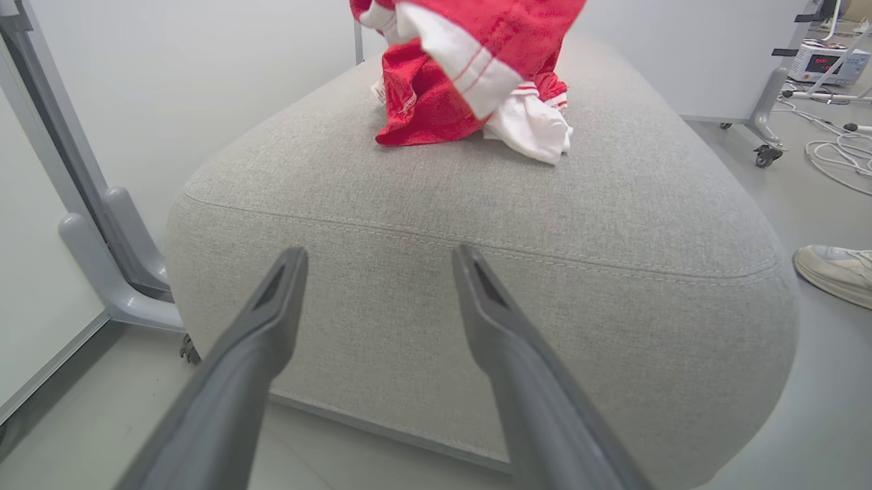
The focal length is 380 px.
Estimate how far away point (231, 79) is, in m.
0.801
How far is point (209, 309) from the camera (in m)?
0.372
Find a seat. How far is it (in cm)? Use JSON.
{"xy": [483, 209], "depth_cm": 28.5}
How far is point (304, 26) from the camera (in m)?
1.055
